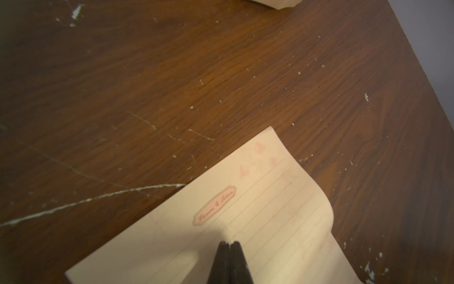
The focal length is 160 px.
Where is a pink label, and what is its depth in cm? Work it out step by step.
Location: (214, 206)
Edge pixels: (193, 225), (234, 186)
Size in the image = sqrt((234 - 193)**2 + (225 - 186)**2) = 57 px
True size ~ 3.3 cm
Distance from the camera = focal length * true size / size in the image = 160 * 3.3 / 57 = 9.3 cm
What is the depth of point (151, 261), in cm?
8.1
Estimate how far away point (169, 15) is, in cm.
11.0
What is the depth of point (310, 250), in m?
0.12
